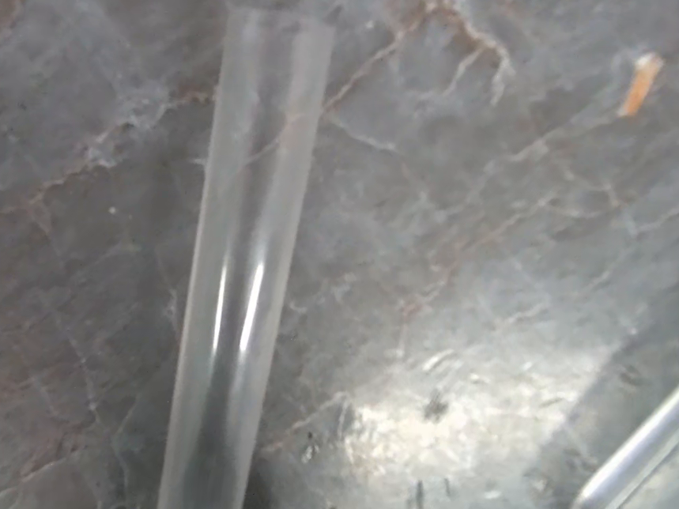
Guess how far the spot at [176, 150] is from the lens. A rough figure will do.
about 82 millimeters
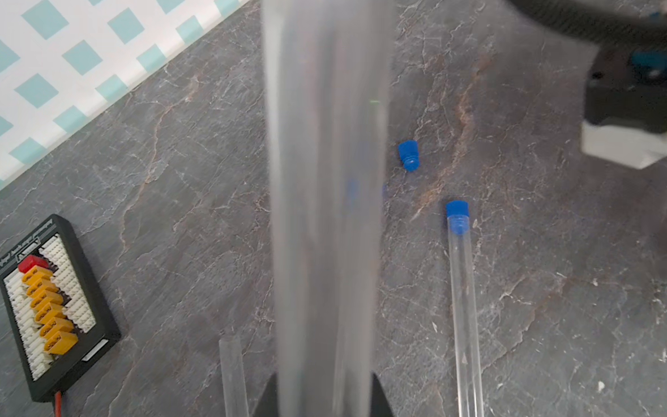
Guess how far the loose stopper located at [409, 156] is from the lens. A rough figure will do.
about 309 millimeters
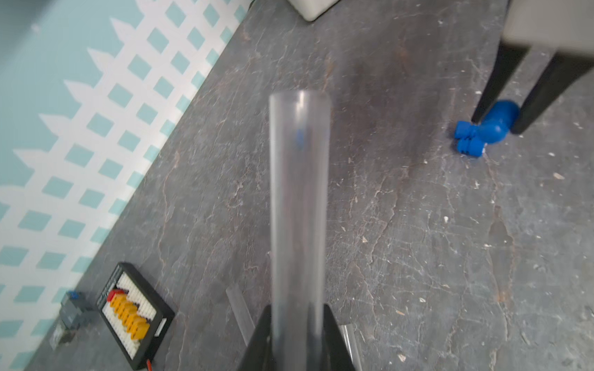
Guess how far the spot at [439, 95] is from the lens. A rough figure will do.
about 260 millimeters
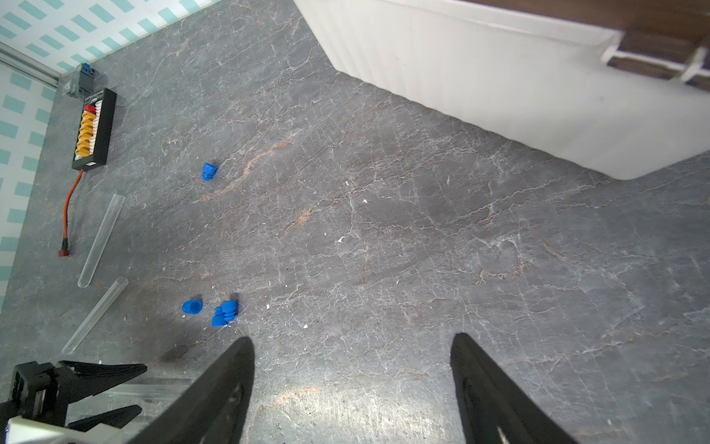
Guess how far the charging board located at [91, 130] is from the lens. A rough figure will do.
about 470 millimeters
